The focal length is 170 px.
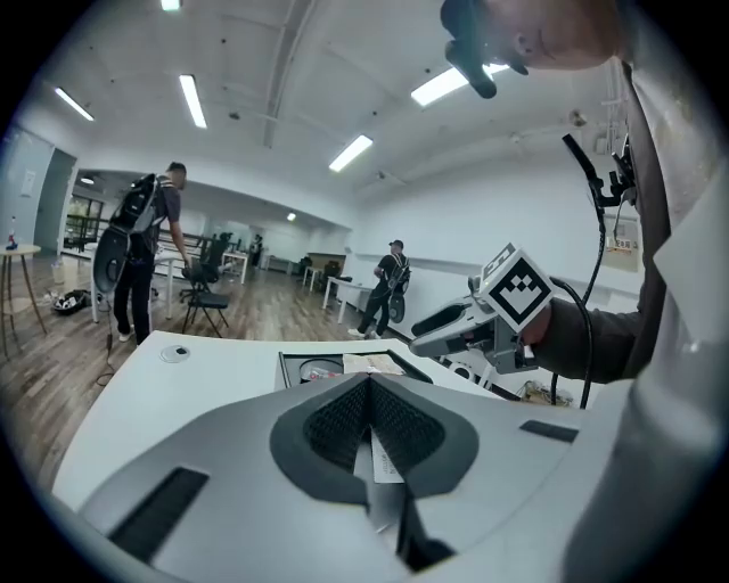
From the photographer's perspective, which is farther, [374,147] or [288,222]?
[288,222]

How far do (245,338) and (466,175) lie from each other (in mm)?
3734

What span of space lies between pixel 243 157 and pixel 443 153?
3.978 meters

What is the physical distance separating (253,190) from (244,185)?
0.794 feet

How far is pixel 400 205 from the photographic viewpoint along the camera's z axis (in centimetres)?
334.9

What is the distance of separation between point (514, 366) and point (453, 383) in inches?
12.77

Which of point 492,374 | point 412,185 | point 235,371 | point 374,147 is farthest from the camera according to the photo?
point 412,185

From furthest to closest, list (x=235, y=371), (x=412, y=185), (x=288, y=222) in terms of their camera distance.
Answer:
(x=288, y=222) > (x=412, y=185) > (x=235, y=371)

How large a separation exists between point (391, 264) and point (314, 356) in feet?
7.154

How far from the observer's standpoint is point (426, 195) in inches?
111.18

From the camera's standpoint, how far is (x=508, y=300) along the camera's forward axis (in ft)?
0.501

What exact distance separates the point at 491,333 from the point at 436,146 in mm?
3223

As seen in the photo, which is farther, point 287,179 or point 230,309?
point 287,179

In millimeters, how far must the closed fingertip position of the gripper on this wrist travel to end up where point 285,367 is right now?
176

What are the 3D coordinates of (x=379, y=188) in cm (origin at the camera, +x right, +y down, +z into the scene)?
(29.3, -240.2, 379.7)

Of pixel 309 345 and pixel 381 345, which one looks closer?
pixel 309 345

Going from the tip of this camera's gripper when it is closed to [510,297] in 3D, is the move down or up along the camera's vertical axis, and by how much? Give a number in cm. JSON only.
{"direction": "up", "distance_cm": 4.4}

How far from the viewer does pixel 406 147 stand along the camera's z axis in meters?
2.426

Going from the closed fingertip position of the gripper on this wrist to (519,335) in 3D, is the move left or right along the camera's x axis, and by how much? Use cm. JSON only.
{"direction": "right", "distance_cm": 16.4}

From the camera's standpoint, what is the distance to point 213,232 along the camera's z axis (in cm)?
417.0

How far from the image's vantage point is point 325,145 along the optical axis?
2.805 m

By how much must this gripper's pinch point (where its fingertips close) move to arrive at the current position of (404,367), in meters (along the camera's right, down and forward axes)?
(0.067, 0.106, 0.218)

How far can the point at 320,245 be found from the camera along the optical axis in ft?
18.289

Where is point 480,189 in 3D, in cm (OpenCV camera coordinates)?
(161.1, -142.1, 202.2)

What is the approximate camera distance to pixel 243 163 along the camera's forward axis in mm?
2766

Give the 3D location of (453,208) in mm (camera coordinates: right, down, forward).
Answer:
(1337, -1236, 2381)

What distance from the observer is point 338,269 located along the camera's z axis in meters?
4.926
